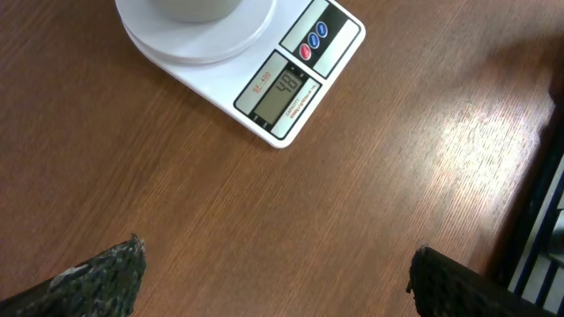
1. Tell me the distance from the viewpoint to the scale at <291, 84>. I need it in cm. Reply in plain English.
Maybe 26.6 centimeters.
2. Please estimate how far the surface at <25, 214> lies from the scale at <291, 84>. I need it in cm. Reply in plain English.
I'd say 26.5 centimeters.
3. How far is the surface at <384, 156> from where the picture was taken, in cm? Reply in plain English.
I'd say 28.0 centimeters.
